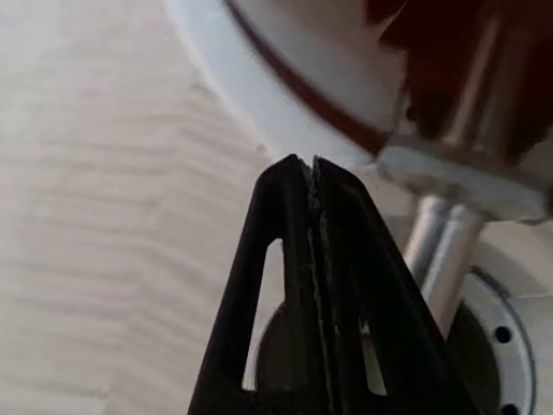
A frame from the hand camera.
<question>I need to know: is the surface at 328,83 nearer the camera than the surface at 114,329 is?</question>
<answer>Yep.</answer>
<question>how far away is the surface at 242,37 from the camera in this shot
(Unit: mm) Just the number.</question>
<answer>141</answer>
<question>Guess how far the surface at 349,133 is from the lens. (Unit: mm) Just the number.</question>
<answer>134</answer>
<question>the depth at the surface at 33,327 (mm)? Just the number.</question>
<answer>416</answer>
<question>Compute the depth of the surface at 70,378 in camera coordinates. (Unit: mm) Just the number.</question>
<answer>405</answer>
